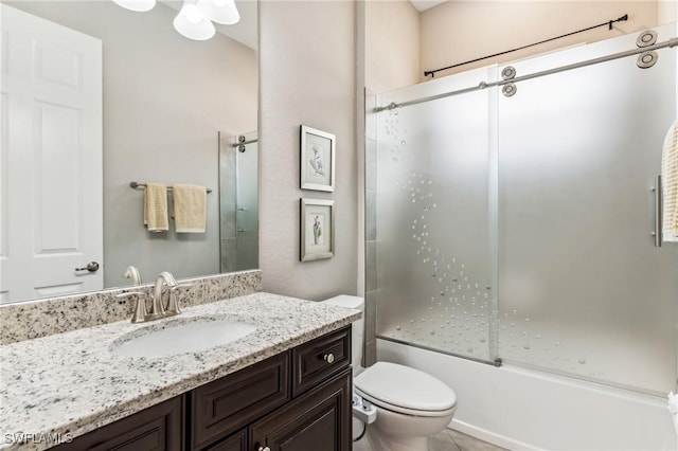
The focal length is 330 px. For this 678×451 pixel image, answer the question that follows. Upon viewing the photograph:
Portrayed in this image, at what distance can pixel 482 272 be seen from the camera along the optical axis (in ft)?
6.16

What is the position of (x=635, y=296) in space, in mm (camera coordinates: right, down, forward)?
(1383, 334, 1548)

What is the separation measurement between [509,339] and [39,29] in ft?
7.54

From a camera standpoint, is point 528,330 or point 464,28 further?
point 464,28

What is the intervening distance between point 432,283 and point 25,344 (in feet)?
5.95

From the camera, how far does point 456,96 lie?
1965 millimetres

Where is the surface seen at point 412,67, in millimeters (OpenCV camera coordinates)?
(613, -1319, 2760)

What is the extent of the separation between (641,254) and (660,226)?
151 millimetres

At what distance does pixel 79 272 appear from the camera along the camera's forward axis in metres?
0.98

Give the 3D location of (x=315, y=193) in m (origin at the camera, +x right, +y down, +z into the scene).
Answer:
(-0.13, -0.17, 1.78)

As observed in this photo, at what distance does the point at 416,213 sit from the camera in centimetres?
209

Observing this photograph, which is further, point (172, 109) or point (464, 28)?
point (464, 28)

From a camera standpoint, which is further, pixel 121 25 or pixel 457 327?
pixel 457 327

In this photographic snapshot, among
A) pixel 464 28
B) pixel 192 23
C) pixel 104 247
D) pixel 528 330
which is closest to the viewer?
pixel 104 247

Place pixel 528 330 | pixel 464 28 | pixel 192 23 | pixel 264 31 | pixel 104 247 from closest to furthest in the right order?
pixel 104 247, pixel 192 23, pixel 264 31, pixel 528 330, pixel 464 28

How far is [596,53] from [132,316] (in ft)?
7.50

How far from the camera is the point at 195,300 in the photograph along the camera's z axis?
3.96ft

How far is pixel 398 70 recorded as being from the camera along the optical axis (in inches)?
99.7

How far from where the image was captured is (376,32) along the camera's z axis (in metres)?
2.24

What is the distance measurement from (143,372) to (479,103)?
1991 millimetres

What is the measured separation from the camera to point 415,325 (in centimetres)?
209

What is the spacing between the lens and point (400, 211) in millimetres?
2145

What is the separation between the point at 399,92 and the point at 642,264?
1576mm
